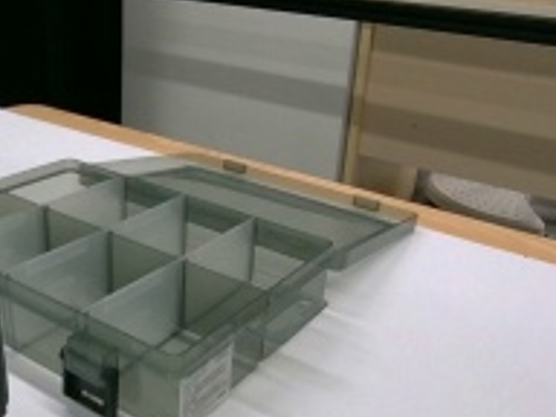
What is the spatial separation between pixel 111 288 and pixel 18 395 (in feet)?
0.269

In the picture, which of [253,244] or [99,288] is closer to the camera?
[99,288]

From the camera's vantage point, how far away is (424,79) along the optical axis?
55.71 inches

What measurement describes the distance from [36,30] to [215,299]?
1254 millimetres

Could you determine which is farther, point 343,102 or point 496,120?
point 343,102

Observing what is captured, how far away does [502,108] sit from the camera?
133.9cm

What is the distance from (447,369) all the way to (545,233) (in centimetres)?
167.2

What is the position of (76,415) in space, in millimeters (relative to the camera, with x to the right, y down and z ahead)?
(-81, 83, 243)

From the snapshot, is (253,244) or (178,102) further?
(178,102)

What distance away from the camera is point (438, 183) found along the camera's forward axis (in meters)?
1.966

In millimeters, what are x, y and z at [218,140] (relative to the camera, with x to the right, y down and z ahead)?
(-161, -180, 1693)

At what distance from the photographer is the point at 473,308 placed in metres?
0.351

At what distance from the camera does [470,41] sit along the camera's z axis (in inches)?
52.54

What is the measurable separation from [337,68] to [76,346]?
52.43 inches

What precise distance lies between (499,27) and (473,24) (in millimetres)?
41

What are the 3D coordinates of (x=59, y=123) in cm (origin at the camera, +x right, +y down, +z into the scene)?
(-23.8, -9.2, 67.7)

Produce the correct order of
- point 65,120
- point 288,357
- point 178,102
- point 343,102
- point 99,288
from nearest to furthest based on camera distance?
point 288,357 < point 99,288 < point 65,120 < point 343,102 < point 178,102

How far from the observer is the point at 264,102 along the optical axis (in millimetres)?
1601

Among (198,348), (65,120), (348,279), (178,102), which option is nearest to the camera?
(198,348)

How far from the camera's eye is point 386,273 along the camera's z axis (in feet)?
1.254

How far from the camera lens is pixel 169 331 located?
296mm

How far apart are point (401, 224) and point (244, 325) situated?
19.1 cm

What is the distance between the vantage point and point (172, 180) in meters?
0.473
